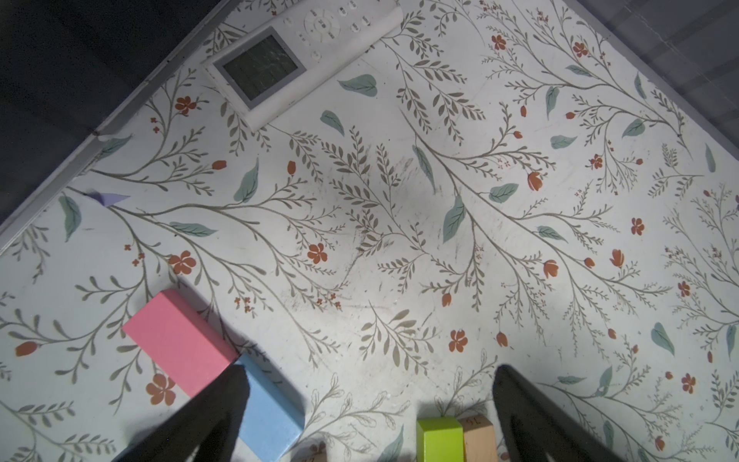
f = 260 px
Along the approach vector, what's the offset from the TCP to the pink block at 180,343? [cm] Round it. Leave out the unit.

5

Along the approach vector, what's the offset from the TCP to the blue block at 272,416? [cm] Round it. Leave out the unit.

3

Along the approach vector, what's the offset from the TCP to the white remote control at 288,52? [cm] Round it. Leave out the unit.

16

